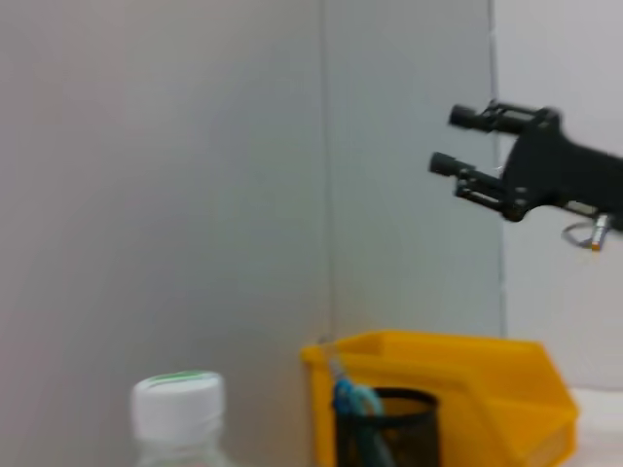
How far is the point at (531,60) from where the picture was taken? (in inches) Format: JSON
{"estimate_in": 35.4}
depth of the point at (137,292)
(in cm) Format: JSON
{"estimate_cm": 45.9}
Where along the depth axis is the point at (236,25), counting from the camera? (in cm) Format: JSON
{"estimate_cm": 54.8}
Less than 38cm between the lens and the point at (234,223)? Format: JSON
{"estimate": false}
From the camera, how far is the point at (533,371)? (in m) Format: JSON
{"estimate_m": 0.568}
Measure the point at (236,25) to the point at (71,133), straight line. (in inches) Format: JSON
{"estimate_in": 7.8}
